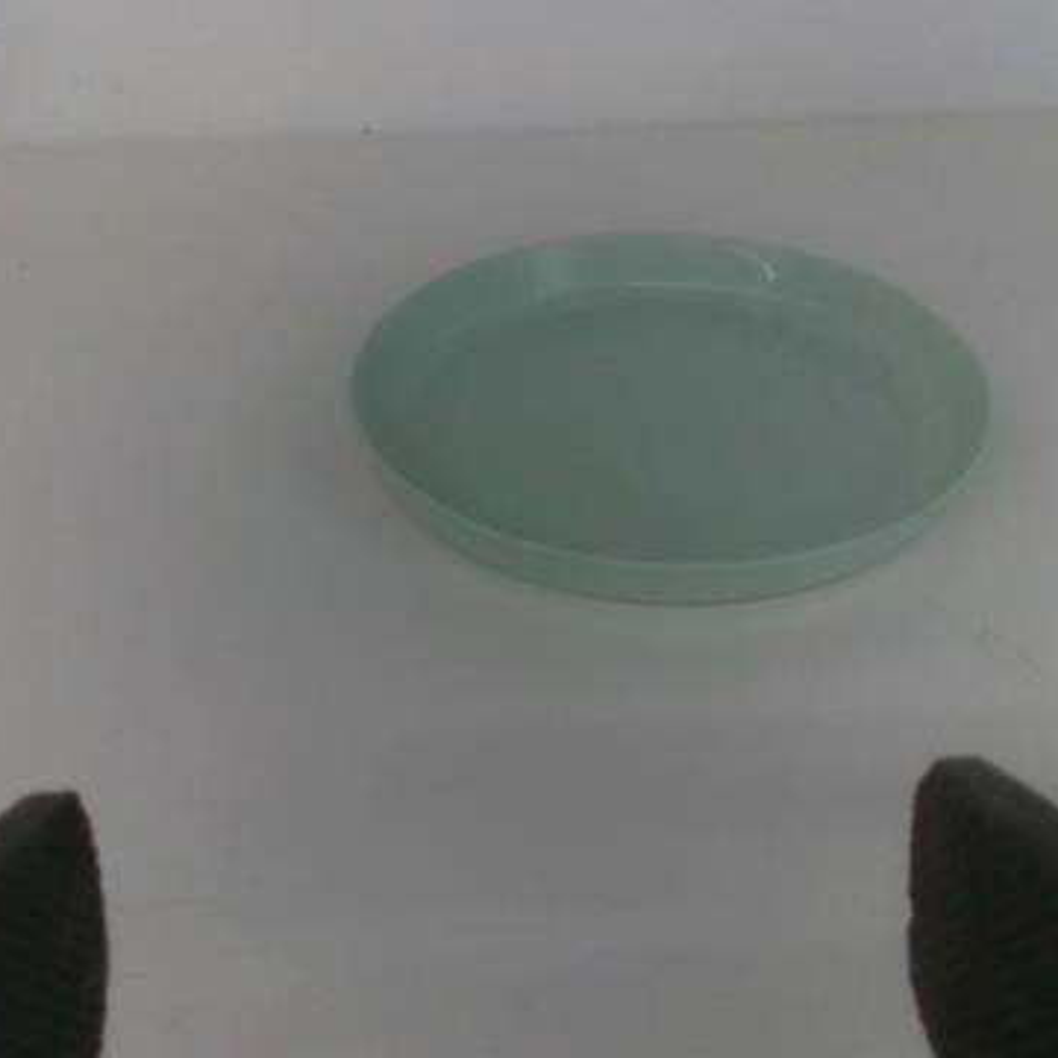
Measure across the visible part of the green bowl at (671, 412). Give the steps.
True span: about 18.5 cm
Opposite edges: (357, 418), (988, 418)
Span in pixels = 988 - 357 = 631 px
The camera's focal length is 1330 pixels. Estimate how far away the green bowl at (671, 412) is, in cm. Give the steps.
Depth = focal length * true span / span in pixels = 1330 * 18.5 / 631 = 39.0 cm
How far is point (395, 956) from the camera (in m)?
0.263
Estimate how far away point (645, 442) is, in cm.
40.2
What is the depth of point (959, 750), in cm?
30.2
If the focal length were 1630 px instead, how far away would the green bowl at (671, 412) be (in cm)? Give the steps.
Depth = focal length * true span / span in pixels = 1630 * 18.5 / 631 = 47.8 cm
